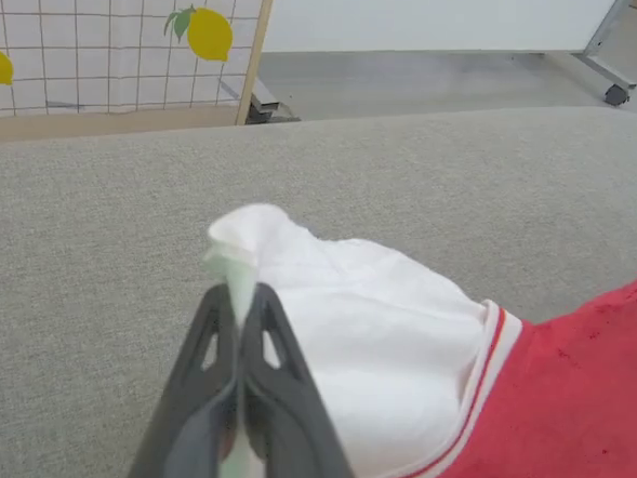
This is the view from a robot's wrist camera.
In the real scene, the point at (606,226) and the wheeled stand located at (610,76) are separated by 136.7 cm, point to point.
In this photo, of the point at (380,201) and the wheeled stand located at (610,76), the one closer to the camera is the point at (380,201).
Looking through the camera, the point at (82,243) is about 27.4 cm away.
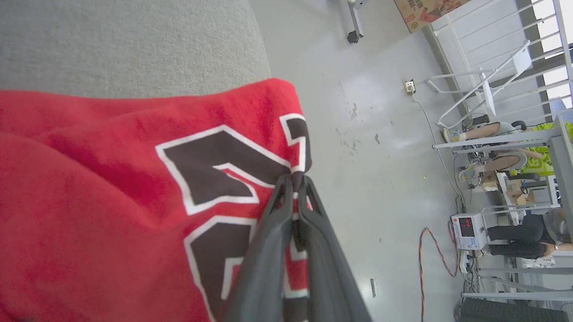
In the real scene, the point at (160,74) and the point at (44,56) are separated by 6.9 cm, point to point.
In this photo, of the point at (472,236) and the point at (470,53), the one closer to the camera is the point at (472,236).
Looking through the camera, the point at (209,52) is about 21.6 cm away.
